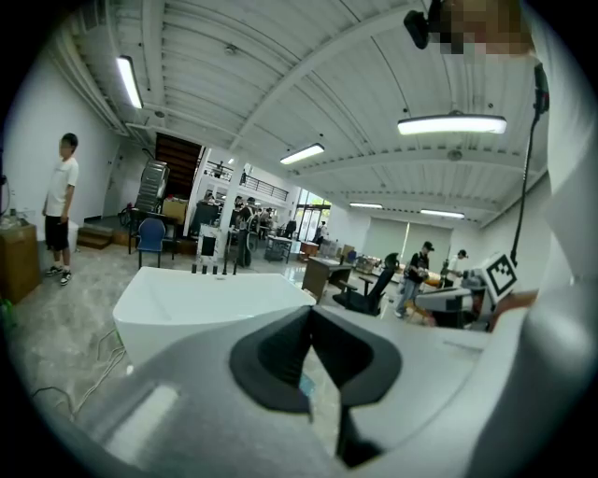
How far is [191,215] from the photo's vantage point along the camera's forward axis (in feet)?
9.469

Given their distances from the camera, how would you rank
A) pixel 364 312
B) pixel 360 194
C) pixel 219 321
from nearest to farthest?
pixel 219 321, pixel 364 312, pixel 360 194

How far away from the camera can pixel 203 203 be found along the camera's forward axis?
9.803ft

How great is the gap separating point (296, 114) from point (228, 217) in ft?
8.735

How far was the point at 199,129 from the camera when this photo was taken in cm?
218.1

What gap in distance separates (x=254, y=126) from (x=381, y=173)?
2839mm

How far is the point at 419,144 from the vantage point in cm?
155.7

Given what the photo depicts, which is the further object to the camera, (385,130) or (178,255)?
(178,255)

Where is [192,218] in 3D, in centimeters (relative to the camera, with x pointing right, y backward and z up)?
(-289.4, -299.6, 44.0)

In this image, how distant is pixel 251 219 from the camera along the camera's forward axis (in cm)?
294.8

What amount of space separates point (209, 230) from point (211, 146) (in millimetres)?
1974

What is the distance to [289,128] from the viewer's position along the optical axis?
2.105 meters

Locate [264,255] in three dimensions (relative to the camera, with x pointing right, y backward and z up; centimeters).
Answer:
(-126.7, -421.6, -59.0)

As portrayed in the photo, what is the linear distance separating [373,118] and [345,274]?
102.88 inches

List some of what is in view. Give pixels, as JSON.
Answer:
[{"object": "bathtub", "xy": [202, 303]}]

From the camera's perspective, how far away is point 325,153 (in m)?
2.706

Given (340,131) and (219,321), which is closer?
(219,321)

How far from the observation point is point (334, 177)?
3891mm
